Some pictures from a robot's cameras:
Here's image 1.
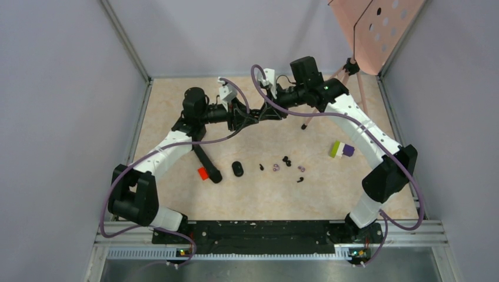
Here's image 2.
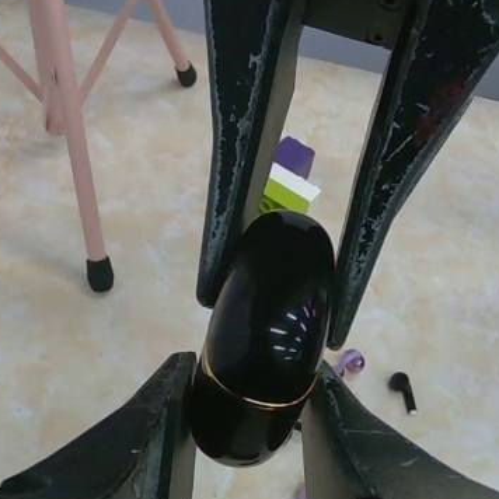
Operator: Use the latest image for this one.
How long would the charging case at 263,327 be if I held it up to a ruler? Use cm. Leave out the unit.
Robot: 5.5
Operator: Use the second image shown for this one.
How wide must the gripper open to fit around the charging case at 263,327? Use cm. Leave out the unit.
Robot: 2.2
